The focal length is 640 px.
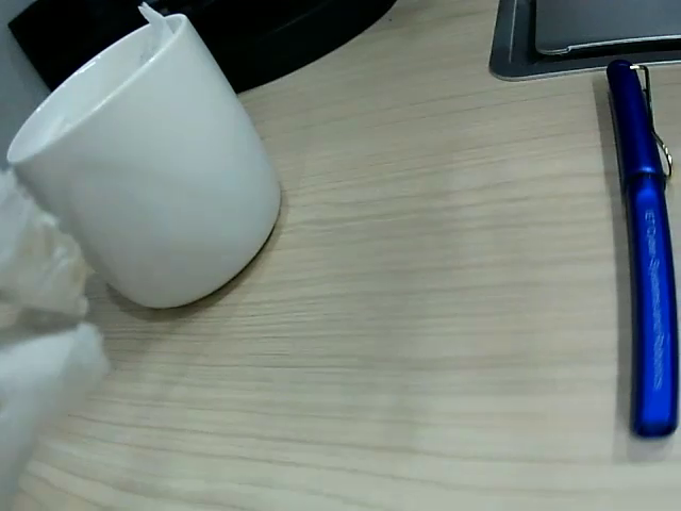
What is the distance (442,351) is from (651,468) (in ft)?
0.212

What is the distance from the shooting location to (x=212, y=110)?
183mm

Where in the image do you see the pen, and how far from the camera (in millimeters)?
(649, 287), 132 millimeters

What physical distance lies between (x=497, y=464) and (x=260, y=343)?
0.285 feet

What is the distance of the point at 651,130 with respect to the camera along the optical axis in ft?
0.548

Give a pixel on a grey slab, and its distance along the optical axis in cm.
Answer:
(575,31), 22.9 cm

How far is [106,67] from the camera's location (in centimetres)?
21.5

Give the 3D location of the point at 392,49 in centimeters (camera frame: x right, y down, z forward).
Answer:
(1.0, -10.4, 28.4)

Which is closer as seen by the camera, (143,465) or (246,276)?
(143,465)

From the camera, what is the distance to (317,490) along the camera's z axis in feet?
0.484

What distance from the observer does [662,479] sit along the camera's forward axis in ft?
0.366

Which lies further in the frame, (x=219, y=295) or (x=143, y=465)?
(x=219, y=295)

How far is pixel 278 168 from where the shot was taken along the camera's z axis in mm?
253

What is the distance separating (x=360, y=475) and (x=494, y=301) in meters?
0.056

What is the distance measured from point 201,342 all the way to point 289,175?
0.078 meters

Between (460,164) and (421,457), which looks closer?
(421,457)

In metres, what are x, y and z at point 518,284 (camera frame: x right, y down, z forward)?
(0.039, 0.004, 0.162)

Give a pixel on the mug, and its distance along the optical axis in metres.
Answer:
(160, 202), 0.177 metres

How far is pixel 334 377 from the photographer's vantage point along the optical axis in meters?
0.169

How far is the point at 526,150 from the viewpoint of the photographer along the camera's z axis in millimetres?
195
